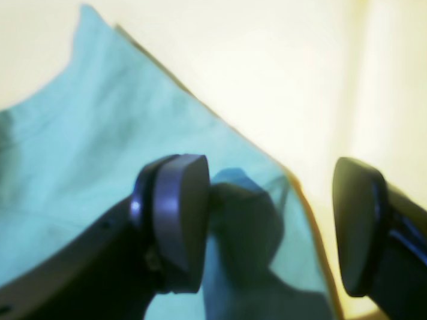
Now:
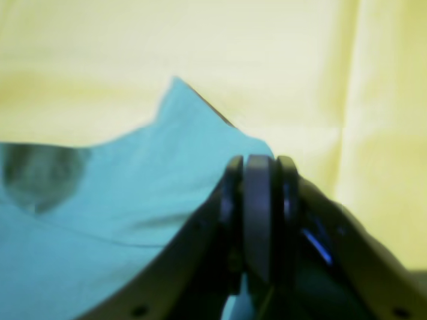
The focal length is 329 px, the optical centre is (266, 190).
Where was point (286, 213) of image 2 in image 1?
on the gripper
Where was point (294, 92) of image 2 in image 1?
out of view
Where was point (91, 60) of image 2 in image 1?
out of view
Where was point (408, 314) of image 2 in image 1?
on the gripper
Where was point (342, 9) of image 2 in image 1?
out of view
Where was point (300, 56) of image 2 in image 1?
out of view
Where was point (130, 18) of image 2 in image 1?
out of view
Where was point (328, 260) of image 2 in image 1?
on the gripper
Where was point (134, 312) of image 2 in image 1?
on the gripper
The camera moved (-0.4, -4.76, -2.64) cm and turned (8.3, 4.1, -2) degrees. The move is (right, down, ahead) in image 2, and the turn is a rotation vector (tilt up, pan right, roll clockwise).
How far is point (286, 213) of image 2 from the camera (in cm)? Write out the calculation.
Match in image 1: it moves with the camera, so can't triangulate
Depth ≈ 9.1 cm
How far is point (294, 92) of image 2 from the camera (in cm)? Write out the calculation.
Match in image 1: out of view, so can't triangulate
Depth ≈ 19.2 cm
